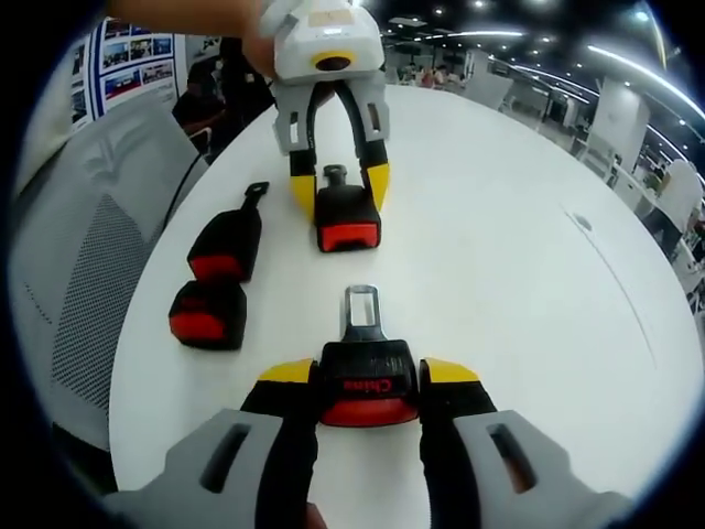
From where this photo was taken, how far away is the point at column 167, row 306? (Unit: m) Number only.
0.150

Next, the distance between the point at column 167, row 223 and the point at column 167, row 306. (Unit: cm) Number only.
15.2

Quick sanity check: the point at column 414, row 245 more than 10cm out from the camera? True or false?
true

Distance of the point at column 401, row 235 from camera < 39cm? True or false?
true

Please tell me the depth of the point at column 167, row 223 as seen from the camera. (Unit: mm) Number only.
231

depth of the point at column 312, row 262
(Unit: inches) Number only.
7.6

